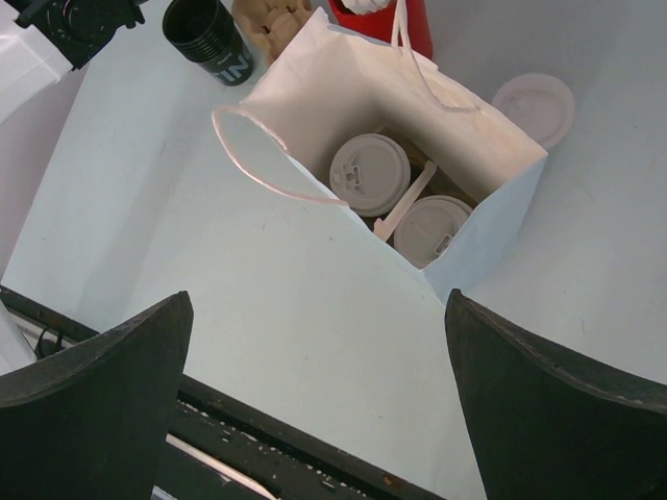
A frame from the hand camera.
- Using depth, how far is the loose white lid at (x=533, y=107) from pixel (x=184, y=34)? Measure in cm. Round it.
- 48 centimeters.
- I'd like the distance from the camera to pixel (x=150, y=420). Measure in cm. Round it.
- 11 centimeters.
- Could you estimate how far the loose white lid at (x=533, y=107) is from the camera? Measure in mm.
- 547 millimeters.
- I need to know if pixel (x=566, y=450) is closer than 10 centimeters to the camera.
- Yes.
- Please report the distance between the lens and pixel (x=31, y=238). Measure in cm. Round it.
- 79 centimeters.
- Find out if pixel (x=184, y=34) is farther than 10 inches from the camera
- Yes.
